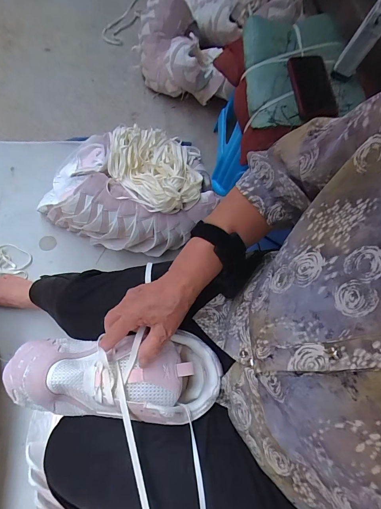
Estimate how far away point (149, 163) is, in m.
0.74
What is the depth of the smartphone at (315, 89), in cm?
69.2
